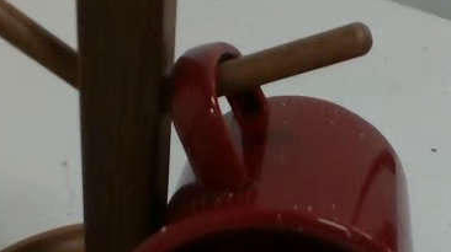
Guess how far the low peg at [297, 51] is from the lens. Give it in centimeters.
20.7 cm
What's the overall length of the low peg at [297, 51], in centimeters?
4.5 cm
